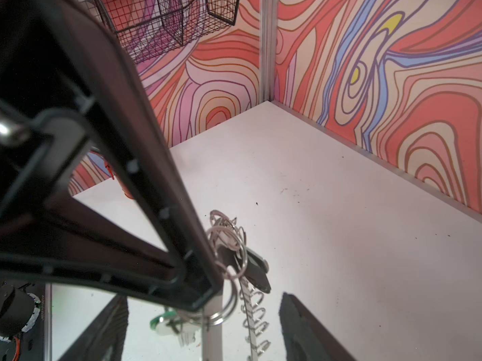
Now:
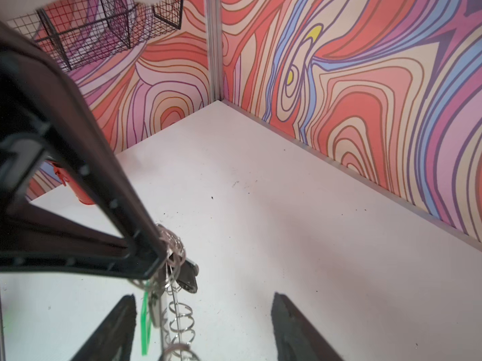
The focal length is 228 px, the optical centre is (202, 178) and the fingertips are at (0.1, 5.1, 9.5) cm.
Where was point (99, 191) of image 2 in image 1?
[148, 195]
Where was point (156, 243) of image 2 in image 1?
[210, 268]
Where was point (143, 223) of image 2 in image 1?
[196, 242]
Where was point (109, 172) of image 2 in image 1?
[163, 171]
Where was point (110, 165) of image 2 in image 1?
[164, 163]
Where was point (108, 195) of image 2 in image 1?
[158, 201]
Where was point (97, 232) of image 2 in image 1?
[141, 242]
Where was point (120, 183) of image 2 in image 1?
[174, 187]
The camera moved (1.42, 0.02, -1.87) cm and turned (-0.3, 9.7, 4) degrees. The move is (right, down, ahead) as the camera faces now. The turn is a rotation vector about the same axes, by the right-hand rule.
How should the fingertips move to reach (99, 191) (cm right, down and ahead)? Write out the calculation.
Match in image 1: (148, 195)
Lens distortion: small
Corrected for the turn = (148, 195) rotated by (0.3, -9.7, -4) degrees = (107, 200)
Shift in y = 200 − 191 = 9 px, too small to triangulate
Depth by eye ≈ 8.2 cm
Right of the camera = (x − centre x) × depth ÷ focal length = (99 − 202) × 8.2 ÷ 228 = -3.7 cm
Down from the camera = (y − centre y) × depth ÷ focal length = (191 − 178) × 8.2 ÷ 228 = 0.5 cm
From the fingertips = (right, down, depth) − fingertips = (-3.7, 0.5, 8.2) − (0.1, 5.1, 9.5) = (-3.8, -4.6, -1.3) cm
Between the fingers? no
